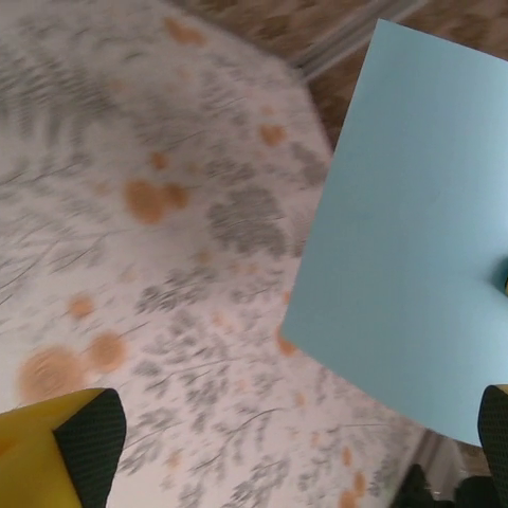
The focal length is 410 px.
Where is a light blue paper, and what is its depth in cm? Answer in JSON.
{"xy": [431, 205], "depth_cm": 19.5}
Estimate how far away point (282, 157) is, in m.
0.628
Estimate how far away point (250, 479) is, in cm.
36.8
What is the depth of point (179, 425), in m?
0.328
